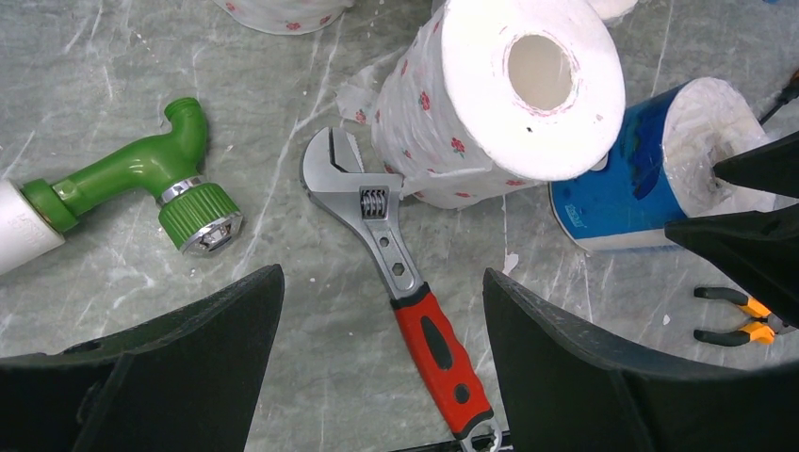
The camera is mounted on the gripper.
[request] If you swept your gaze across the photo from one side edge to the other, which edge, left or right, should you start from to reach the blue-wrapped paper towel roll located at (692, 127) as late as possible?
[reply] left
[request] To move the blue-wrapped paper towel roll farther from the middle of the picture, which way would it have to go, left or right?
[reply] right
